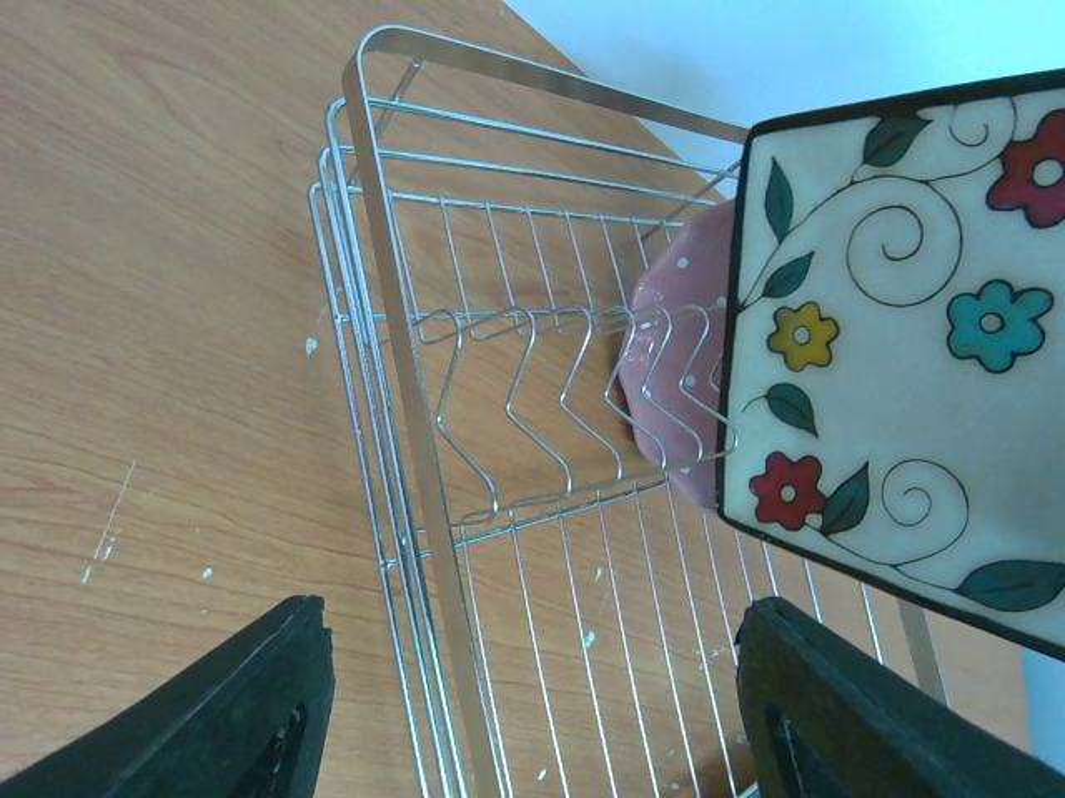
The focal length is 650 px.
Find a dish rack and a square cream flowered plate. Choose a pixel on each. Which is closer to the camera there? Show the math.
Dish rack: pixel (568, 602), depth ≈ 36.5 cm
Square cream flowered plate: pixel (892, 369), depth ≈ 28.4 cm
Compare the depths: 28.4 < 36.5
Answer: square cream flowered plate
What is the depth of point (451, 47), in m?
0.239
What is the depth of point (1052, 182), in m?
0.230
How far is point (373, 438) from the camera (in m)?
0.312
